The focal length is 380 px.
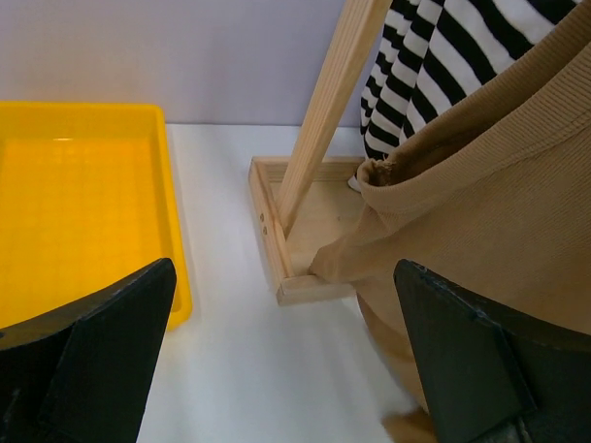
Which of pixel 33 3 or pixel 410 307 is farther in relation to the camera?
pixel 33 3

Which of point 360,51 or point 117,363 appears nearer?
point 117,363

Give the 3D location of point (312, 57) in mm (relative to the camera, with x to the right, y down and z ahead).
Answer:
(29, -277, 637)

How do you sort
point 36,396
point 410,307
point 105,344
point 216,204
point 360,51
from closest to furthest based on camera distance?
1. point 36,396
2. point 105,344
3. point 410,307
4. point 360,51
5. point 216,204

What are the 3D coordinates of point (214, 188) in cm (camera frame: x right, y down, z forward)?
(-12.9, -5.3, 60.6)

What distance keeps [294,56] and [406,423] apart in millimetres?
560

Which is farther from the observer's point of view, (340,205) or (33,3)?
(340,205)

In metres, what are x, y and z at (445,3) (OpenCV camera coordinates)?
(0.163, -0.237, 0.408)

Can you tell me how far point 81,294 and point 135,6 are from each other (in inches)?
15.06

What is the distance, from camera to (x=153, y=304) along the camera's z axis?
12.5 cm

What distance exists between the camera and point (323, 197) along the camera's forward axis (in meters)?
0.64

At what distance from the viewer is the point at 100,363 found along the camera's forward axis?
90 millimetres

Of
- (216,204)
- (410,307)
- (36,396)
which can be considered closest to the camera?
(36,396)

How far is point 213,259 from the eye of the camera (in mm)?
527

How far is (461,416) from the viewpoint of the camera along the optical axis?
0.10m

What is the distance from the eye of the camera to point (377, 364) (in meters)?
0.49

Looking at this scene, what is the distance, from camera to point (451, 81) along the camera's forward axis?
0.41 metres

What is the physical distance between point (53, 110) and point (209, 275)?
0.34 m

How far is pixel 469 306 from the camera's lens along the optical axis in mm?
95

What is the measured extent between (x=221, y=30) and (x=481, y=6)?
0.35m

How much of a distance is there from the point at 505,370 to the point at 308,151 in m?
0.37

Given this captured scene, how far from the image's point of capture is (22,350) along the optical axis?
64 mm

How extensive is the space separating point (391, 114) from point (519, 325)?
1.596 feet
